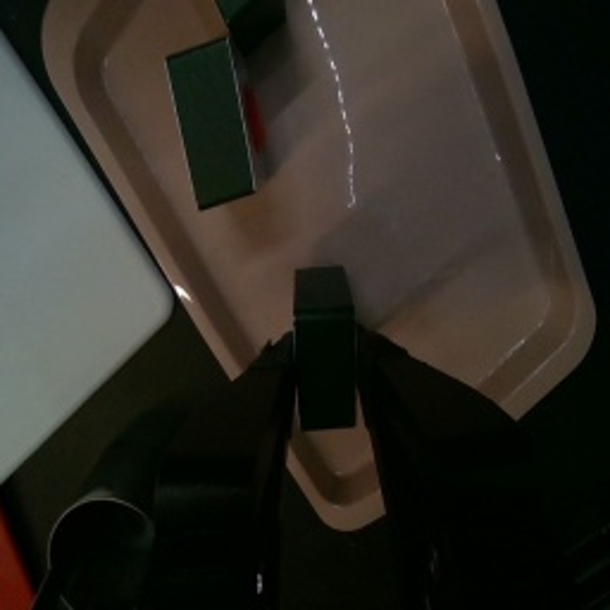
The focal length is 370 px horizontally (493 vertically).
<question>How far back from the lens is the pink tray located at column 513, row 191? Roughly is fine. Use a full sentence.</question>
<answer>The range from the camera to the pink tray located at column 513, row 191 is 154 mm.</answer>
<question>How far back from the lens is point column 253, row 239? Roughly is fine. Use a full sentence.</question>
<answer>The range from the camera to point column 253, row 239 is 159 mm.</answer>
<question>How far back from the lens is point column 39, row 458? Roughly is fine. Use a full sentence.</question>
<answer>The range from the camera to point column 39, row 458 is 182 mm.</answer>
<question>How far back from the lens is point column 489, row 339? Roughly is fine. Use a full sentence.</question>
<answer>The range from the camera to point column 489, row 339 is 170 mm.</answer>
